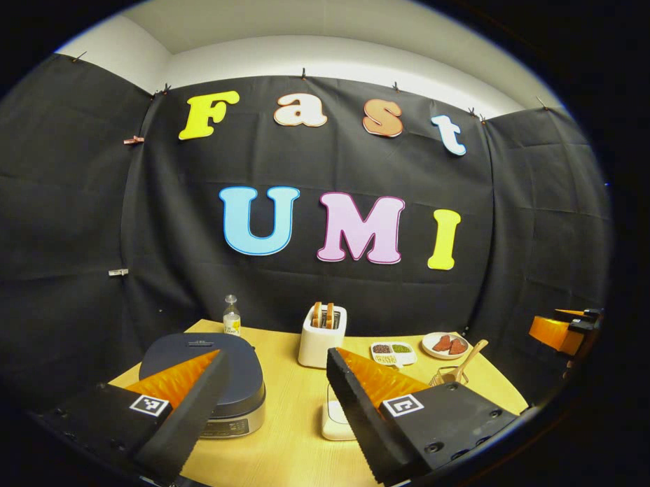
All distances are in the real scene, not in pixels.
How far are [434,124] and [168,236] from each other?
141.9cm

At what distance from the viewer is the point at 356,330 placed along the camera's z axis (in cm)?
85.7

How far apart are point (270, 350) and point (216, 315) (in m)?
0.33

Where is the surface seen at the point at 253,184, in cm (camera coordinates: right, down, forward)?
(-28.1, -27.6, 84.3)

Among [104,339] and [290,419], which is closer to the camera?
[290,419]

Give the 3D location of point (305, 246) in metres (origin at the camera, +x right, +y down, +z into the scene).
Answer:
(-0.075, 0.014, 0.853)

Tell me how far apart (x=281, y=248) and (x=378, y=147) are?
64.6 cm

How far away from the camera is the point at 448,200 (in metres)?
0.89

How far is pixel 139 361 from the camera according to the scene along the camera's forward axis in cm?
67.7

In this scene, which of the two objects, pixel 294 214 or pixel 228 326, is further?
pixel 294 214

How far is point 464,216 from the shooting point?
89.5 cm

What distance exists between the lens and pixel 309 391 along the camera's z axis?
1.518ft

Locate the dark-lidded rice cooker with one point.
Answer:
(244, 377)

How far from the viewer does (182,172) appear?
0.81 metres

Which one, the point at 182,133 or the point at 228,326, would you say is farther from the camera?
the point at 182,133

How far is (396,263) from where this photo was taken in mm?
875

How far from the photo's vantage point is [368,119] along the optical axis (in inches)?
34.16

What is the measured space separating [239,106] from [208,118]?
0.545 ft

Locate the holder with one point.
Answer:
(447, 376)
